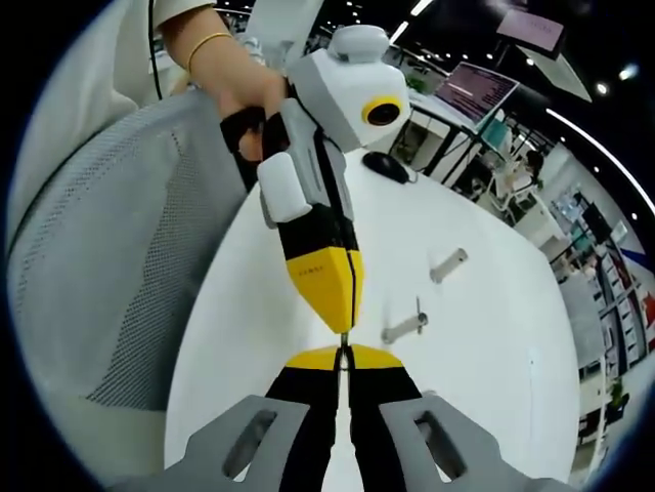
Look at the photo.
Prompt: I'm trying to figure out if the surface at (253, 279) or the surface at (491, 161) is closer to the camera. Which?
Response: The surface at (253, 279)

Prompt: I'm trying to figure out if the surface at (222, 190) or the surface at (391, 181) is closer to the camera. Which?
Response: The surface at (222, 190)

Prompt: I'm trying to figure out if the surface at (415, 248) or the surface at (231, 259) is closer to the camera. Which?
Response: The surface at (231, 259)

Prompt: From the camera, how far is the surface at (517, 240) in centimeters?
Response: Approx. 58.3 cm

Prompt: I'm wondering how far the surface at (517, 240) is from the surface at (391, 181). Use centimeters.
Response: Approx. 55.9 cm

